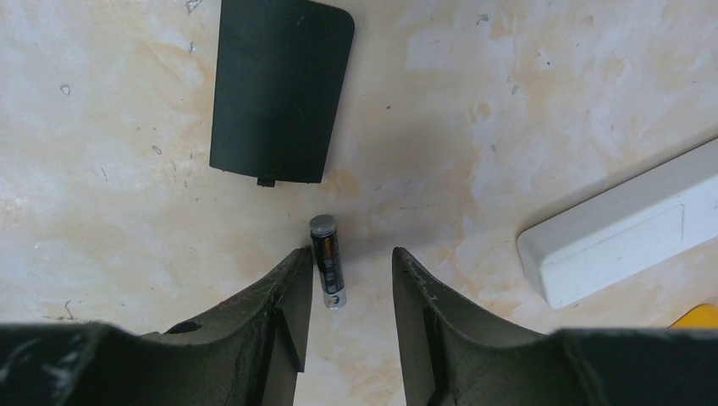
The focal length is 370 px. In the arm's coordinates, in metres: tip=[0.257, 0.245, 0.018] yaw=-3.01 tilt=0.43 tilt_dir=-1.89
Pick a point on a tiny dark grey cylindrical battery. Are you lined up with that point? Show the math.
Tiny dark grey cylindrical battery: at (323, 224)
Going straight down, the gripper lands at: (347, 249)
Error right in the picture ≈ -0.010 m
Error up in the picture ≈ 0.015 m
Picture right, in the arm's axes = (cos(yaw), sin(yaw)) = (cos(-3.01), sin(-3.01)) = (-0.991, -0.131)
Picture up, in the arm's axes = (-sin(yaw), cos(yaw)) = (0.131, -0.991)
Move = error right × picture right + error up × picture up = -0.010 × (-0.991, -0.131) + 0.015 × (0.131, -0.991) = (0.012, -0.014) m
Goal = tip + move = (0.257, 0.245) + (0.012, -0.014) = (0.269, 0.231) m
Length of the move = √(0.012² + (-0.014)²) = 0.018 m
Lined up (within 0.02 m)? 0.018 < 0.02, so yes
